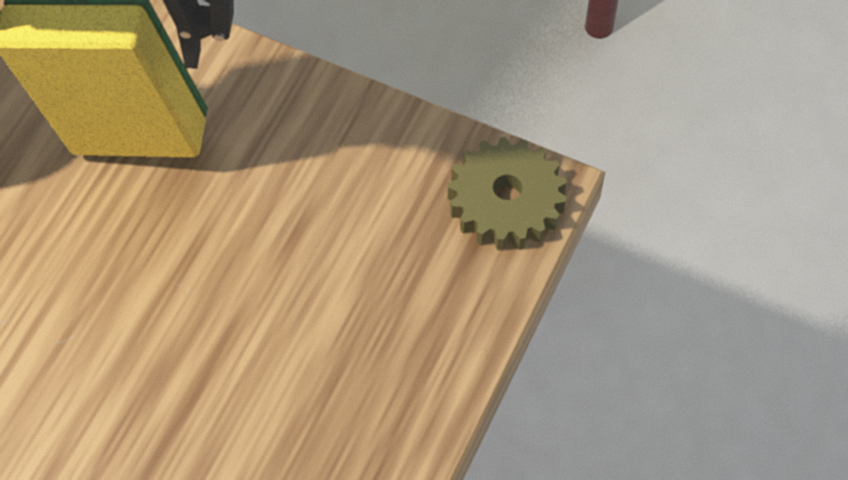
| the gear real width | 5.8cm |
